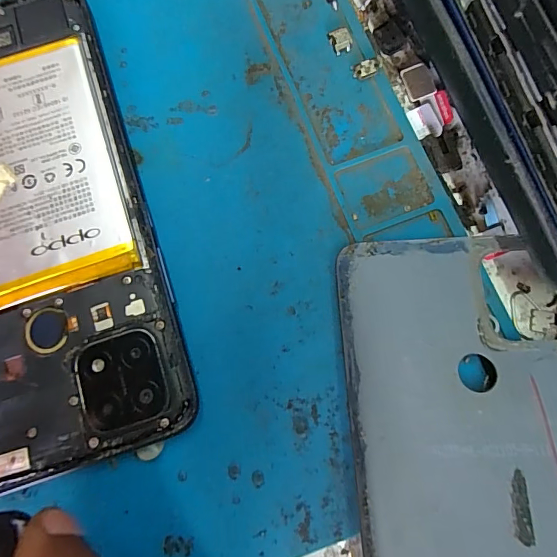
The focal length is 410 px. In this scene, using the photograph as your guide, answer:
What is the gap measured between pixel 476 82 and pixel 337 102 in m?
0.047

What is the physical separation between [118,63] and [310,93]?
71 mm

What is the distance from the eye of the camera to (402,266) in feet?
0.413

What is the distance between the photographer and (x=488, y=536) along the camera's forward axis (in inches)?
4.51

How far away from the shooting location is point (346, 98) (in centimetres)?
13.8

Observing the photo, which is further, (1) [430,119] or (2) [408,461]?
(1) [430,119]

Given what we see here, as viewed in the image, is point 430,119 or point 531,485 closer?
point 531,485

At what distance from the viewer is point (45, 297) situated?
12.1 centimetres

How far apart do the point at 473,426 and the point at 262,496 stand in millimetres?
61

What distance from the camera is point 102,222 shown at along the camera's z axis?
0.123 metres

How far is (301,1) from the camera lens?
142mm

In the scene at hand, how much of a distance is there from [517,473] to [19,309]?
14.7cm

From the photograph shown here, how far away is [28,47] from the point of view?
0.129 metres

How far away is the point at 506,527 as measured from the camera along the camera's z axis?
0.377 ft

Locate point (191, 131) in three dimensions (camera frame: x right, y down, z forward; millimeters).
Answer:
(-31, -53, 137)

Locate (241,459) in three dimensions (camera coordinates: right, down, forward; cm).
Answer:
(-1.2, 5.2, 12.4)

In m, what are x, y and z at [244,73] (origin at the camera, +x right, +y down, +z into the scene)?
(-0.013, -0.075, 0.139)

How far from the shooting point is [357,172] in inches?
5.33

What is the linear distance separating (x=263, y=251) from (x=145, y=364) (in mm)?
50

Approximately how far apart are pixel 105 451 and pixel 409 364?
0.291 feet
